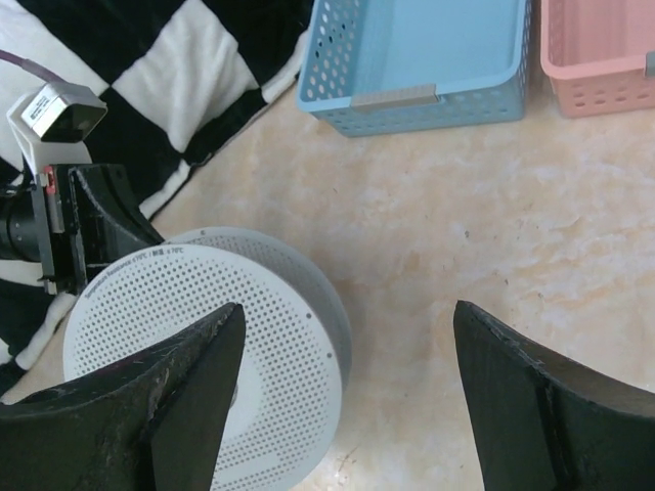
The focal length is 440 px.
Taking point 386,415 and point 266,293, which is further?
point 386,415

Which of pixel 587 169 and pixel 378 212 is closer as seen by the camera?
pixel 587 169

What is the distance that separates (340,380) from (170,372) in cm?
21.1

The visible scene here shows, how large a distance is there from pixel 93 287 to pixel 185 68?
0.325 m

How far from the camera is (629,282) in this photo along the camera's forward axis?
31.7cm

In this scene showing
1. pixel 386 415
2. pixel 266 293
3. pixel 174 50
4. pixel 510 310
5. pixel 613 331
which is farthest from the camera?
pixel 174 50

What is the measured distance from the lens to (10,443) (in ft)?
0.167

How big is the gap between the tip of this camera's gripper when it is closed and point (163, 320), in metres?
0.192

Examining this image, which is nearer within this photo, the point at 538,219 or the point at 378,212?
the point at 538,219

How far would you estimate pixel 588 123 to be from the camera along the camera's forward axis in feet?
1.189

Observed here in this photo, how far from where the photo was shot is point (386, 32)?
0.503m

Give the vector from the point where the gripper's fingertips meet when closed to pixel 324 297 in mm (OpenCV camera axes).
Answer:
(-9, 16, 174)

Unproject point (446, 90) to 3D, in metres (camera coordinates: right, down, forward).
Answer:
(0.095, -0.124, 0.347)

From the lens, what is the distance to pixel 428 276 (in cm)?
40.5

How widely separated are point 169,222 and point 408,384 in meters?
0.403

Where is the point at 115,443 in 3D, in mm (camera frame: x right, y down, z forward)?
(-33, 31, 71)

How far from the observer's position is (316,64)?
0.452m

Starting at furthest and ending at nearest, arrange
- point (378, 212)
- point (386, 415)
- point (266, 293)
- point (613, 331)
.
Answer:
point (378, 212), point (386, 415), point (613, 331), point (266, 293)

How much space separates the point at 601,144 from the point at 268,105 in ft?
1.261

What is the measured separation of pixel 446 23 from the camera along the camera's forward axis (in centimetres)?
46.2

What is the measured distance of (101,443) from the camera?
68mm

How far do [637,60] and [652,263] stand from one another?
0.146 metres

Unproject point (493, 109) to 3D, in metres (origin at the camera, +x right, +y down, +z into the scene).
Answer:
(0.147, -0.120, 0.381)

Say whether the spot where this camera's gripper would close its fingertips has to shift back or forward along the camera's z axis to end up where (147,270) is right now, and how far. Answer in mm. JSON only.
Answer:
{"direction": "forward", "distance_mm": 145}

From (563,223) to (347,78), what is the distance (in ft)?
0.924

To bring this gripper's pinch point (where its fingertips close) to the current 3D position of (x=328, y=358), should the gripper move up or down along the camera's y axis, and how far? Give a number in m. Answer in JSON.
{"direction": "down", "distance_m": 0.052}

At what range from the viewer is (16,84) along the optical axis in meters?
0.516
